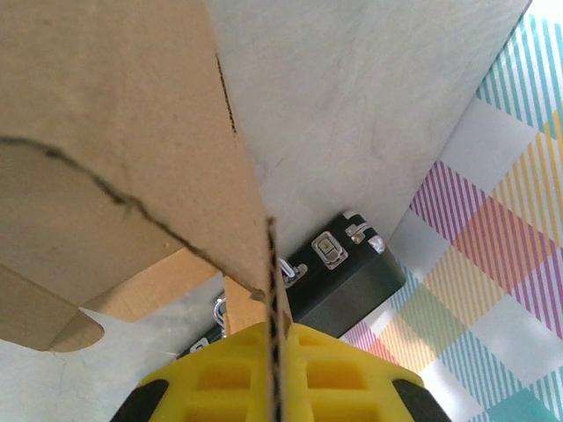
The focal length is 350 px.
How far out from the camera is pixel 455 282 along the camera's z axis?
477 millimetres

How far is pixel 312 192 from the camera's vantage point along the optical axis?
0.35 meters

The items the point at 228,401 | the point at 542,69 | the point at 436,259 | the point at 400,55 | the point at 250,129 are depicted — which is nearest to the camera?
the point at 228,401

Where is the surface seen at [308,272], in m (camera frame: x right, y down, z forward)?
(0.036, 0.068, 0.387)

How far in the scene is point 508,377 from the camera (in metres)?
0.45

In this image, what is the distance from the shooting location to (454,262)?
1.545ft

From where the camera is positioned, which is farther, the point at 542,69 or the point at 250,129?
the point at 542,69

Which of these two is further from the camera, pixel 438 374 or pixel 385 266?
pixel 438 374

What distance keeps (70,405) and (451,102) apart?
1.769 ft

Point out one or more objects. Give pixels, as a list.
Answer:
- raised cardboard panel (114, 132)

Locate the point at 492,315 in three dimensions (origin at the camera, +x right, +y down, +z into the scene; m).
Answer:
(0.280, 0.134, 0.444)

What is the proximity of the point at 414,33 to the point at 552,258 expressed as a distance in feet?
0.94

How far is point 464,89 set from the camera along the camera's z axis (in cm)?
37.0

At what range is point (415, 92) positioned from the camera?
0.33 meters

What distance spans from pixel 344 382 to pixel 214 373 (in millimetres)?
27

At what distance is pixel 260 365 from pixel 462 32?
1.140 ft

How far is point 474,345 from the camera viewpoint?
0.48 metres

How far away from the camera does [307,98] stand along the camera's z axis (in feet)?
0.86
